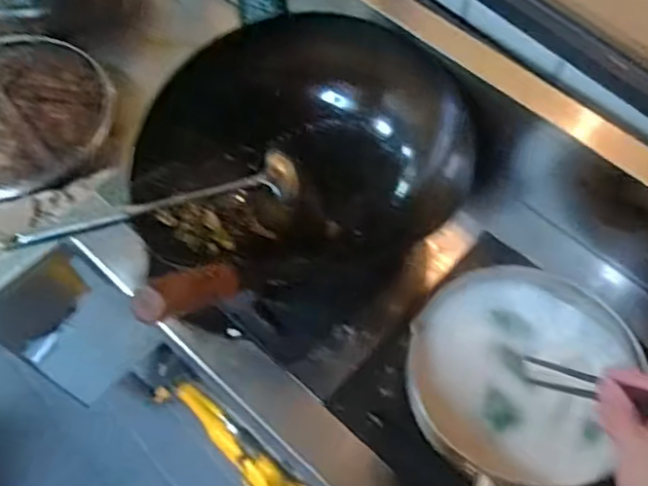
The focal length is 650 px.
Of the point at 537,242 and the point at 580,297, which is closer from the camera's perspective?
the point at 580,297

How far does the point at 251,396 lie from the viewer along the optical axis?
3.791 feet

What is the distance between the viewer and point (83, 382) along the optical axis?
1.094 m

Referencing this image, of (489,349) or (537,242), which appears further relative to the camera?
(537,242)

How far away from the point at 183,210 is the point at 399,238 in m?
0.248

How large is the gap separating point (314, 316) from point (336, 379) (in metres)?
0.080

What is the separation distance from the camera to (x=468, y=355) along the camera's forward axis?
2.114 feet

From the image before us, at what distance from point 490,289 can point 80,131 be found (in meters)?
0.583

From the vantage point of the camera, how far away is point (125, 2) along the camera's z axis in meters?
1.073

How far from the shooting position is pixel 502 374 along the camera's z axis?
64.2 cm

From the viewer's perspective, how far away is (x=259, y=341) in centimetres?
70.6

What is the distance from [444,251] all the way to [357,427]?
23.3 cm

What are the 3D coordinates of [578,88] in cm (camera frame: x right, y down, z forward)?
(31.0, -18.7, 78.3)

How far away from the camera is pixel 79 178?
87.6cm

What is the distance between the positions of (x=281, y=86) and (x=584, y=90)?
1.204 feet

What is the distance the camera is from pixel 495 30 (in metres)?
0.809

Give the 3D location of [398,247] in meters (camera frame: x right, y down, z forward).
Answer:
(0.087, 0.007, 0.750)

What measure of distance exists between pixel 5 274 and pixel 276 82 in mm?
416

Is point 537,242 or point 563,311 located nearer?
point 563,311

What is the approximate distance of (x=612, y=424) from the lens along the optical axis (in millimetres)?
462

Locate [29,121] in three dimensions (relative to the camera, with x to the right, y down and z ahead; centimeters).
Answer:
(-38.8, -16.0, 87.2)
